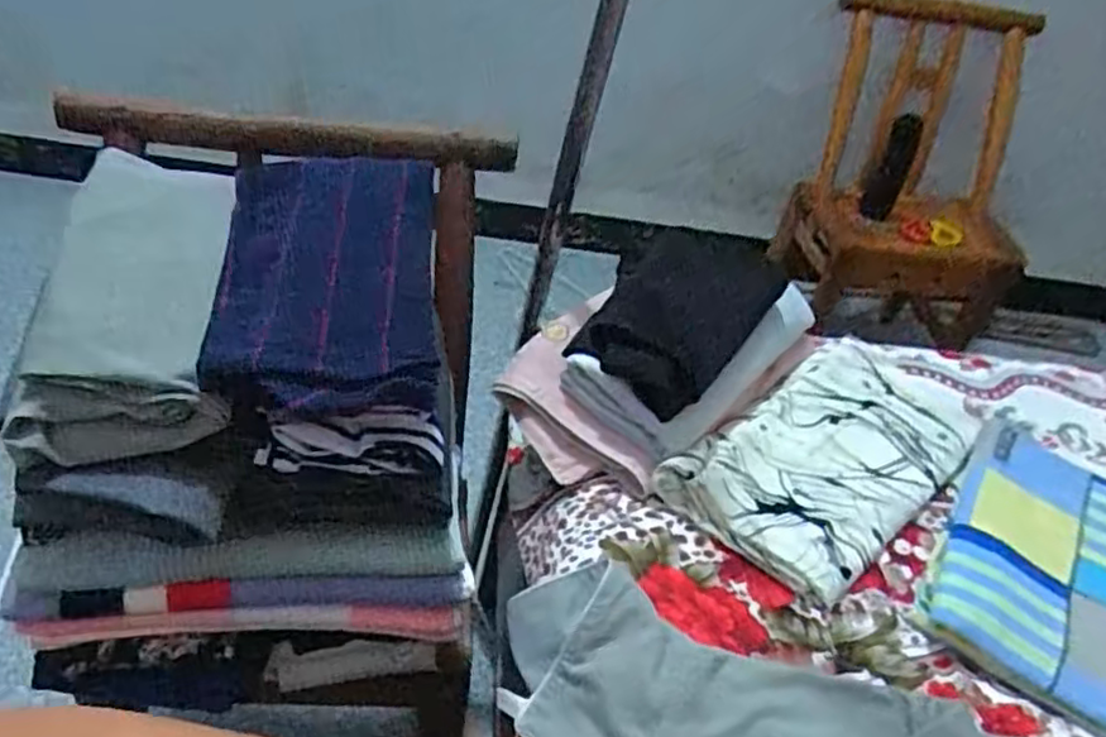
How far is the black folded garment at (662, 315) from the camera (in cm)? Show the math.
Edge pixels: (755, 249), (645, 407)
Real size ≈ 15.6 cm
Size in the image = √((755 − 645)² + (407 − 249)²) = 193 px
Focal length ≈ 770 px
Distance from the camera = focal length × real size / size in the image = 770 × 15.6 / 193 = 62.2 cm
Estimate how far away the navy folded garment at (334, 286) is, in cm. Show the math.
Edge pixels: (319, 159), (319, 415)
Real size ≈ 18.8 cm
Size in the image = 415 − 159 = 256 px
Distance from the camera = focal length × real size / size in the image = 770 × 18.8 / 256 = 56.5 cm
